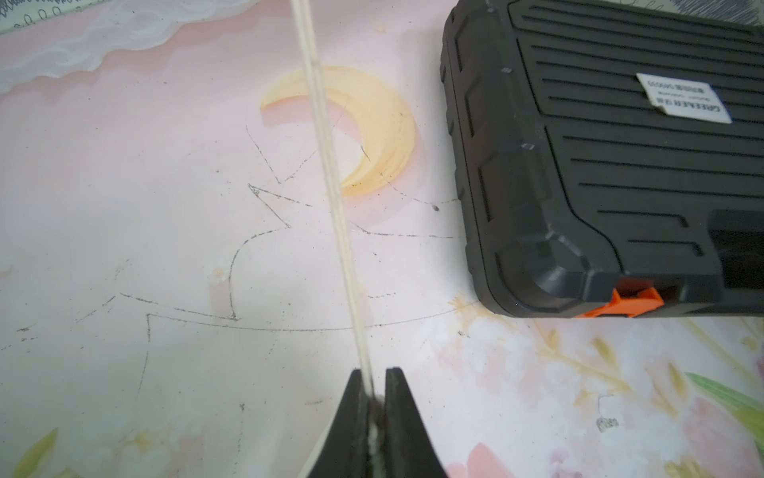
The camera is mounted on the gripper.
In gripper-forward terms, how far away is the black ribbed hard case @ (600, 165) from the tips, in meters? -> 0.111 m.
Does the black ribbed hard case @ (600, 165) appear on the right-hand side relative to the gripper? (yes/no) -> Yes.
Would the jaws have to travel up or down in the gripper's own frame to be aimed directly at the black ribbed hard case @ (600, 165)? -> Up.
